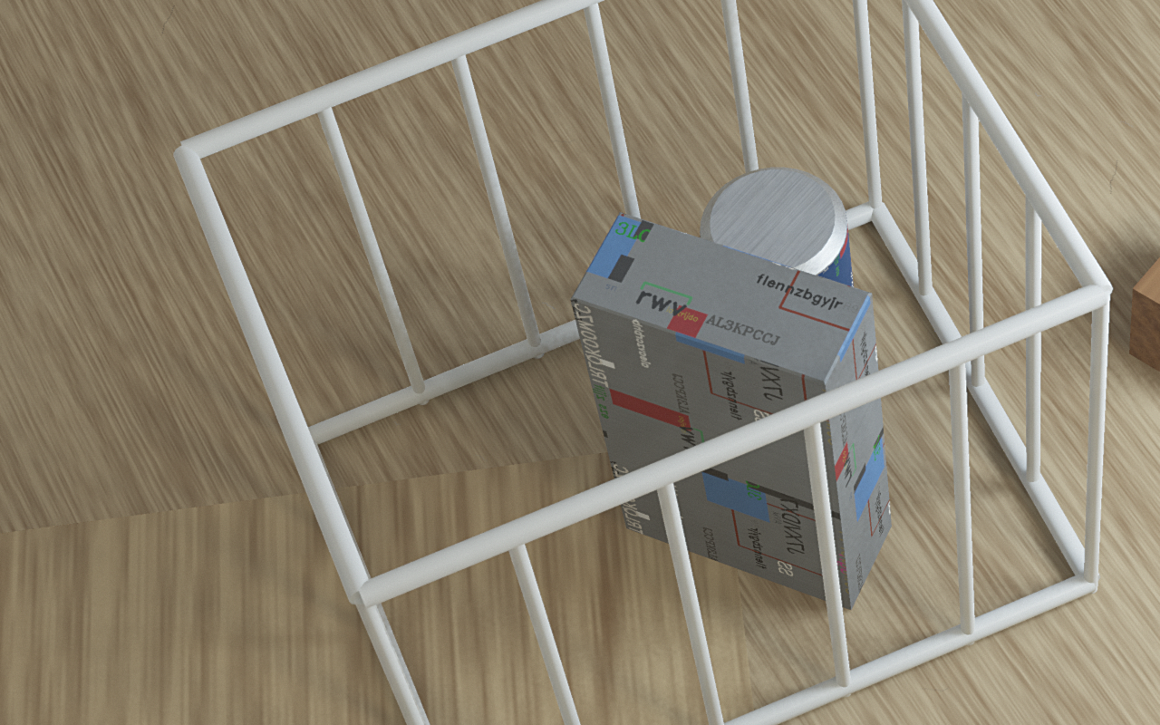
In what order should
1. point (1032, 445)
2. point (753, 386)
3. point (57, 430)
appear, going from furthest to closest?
point (57, 430) > point (1032, 445) > point (753, 386)

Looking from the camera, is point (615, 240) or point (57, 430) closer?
point (615, 240)

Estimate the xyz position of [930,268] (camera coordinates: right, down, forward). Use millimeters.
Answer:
(139, -37, 1119)

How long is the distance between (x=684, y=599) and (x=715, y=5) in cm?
37.7

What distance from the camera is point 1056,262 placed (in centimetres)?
114.4

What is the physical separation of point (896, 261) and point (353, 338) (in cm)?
22.6

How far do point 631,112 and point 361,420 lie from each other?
188 mm

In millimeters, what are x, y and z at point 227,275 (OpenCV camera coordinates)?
(-118, -29, 943)

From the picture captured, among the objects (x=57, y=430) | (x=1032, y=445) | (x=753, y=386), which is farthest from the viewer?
(x=57, y=430)

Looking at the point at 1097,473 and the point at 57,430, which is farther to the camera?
the point at 57,430

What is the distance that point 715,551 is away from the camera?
3.552 ft

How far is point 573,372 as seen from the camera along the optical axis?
3.762 feet

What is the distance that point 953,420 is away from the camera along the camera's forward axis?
3.030 feet

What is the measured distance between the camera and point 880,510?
1063 mm

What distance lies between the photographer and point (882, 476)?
1048mm

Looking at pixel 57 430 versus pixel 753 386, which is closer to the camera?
pixel 753 386

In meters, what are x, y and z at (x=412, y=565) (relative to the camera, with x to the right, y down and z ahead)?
(-0.052, 0.063, 0.873)

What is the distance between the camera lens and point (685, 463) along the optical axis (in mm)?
880

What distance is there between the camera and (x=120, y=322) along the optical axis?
119.1 cm

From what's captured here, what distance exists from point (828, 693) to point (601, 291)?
18.6 cm

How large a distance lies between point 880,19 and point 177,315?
1.080 ft

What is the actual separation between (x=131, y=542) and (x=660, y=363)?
10.55 inches

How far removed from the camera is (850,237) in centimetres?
116.4
